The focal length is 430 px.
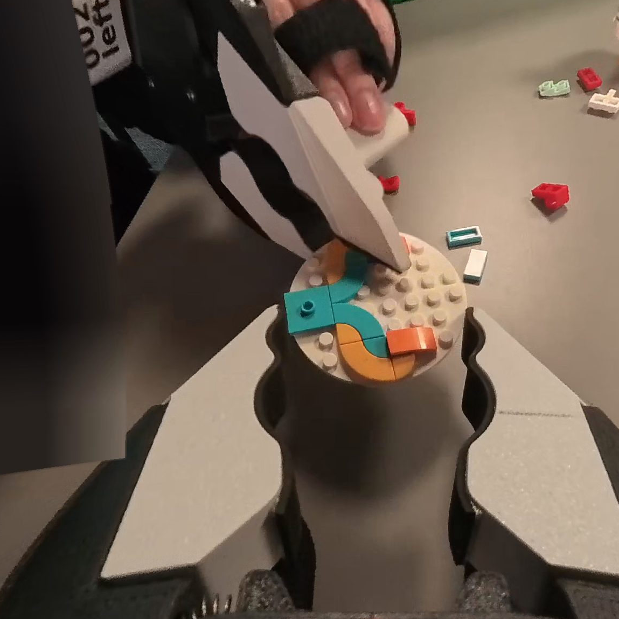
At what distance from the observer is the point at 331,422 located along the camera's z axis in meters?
0.171

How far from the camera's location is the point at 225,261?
0.796ft

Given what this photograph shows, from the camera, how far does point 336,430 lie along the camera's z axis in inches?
6.65

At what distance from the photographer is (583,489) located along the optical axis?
64 mm

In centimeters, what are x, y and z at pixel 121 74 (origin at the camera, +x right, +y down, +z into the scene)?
(-9.1, -11.5, 24.7)

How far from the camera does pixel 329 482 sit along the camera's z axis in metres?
0.157

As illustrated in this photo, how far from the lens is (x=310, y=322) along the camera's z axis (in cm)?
15.2

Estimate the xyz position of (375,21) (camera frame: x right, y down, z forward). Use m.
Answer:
(0.030, -0.122, 0.197)

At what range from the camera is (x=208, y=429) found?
8.9cm

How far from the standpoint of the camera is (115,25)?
0.680 feet

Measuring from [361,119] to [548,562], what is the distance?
0.157 m

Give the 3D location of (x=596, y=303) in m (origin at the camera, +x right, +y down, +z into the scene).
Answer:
(0.122, -0.002, 0.168)

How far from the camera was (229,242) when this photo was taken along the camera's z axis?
9.89 inches

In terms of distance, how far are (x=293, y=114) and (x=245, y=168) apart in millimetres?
47
